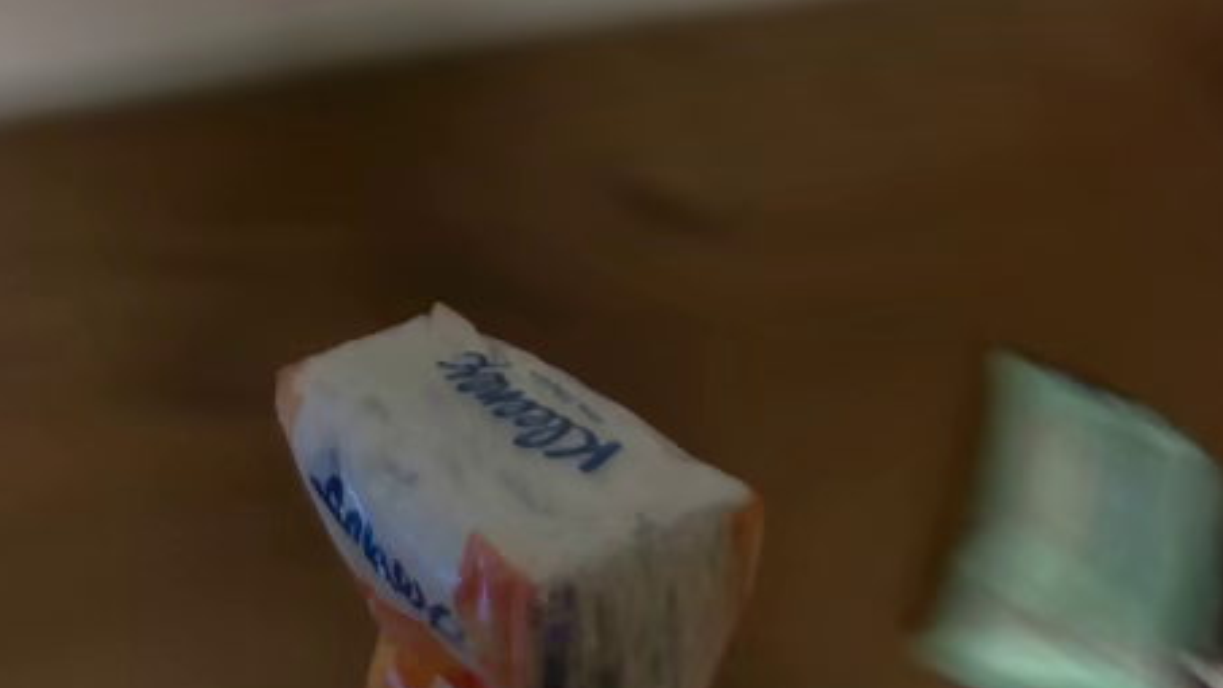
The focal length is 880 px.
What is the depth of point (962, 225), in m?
0.36
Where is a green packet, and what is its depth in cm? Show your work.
Location: (1081, 597)
Edges: (969, 527), (1222, 586)
Apparent size = √((1222 - 969)² + (586 - 527)²) = 260 px
Actual size ≈ 10.6 cm
Distance from the camera = focal length × actual size / apparent size = 880 × 10.6 / 260 = 35.9 cm
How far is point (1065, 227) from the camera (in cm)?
37.0
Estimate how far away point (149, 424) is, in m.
0.27
